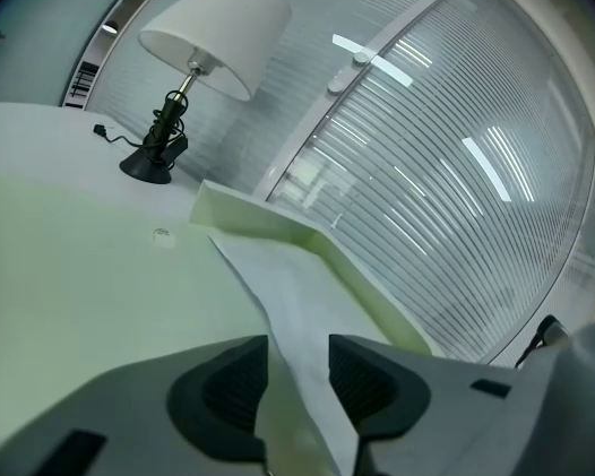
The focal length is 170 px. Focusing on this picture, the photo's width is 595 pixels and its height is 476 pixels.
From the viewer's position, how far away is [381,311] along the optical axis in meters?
0.186

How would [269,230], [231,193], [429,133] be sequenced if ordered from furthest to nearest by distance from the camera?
[429,133]
[269,230]
[231,193]

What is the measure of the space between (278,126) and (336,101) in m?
0.119

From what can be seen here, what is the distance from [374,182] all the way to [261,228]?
235 millimetres

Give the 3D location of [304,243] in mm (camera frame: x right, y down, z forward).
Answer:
(11, 8, 253)

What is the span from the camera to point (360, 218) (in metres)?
0.317

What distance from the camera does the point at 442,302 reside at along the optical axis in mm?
315

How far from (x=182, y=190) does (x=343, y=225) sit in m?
0.284

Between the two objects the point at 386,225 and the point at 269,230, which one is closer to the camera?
the point at 269,230

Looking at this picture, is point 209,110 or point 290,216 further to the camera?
point 209,110

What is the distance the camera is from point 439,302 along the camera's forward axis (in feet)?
1.040

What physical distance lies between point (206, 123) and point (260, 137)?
5.20 inches

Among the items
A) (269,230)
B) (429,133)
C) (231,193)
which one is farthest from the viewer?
(429,133)

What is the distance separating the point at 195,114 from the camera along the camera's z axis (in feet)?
1.008

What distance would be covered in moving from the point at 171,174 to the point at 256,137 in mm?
173

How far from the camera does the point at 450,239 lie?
29.0 centimetres

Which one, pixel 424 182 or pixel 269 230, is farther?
pixel 424 182

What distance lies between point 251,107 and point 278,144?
0.340 feet

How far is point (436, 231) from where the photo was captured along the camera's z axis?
0.295 m

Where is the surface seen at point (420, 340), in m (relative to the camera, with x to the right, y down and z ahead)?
(0.137, 0.111, 0.145)

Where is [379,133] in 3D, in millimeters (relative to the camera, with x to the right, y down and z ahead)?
(155, -201, 285)

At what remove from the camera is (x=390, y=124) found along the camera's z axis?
27.7 centimetres

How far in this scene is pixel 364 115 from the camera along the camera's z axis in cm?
28.2
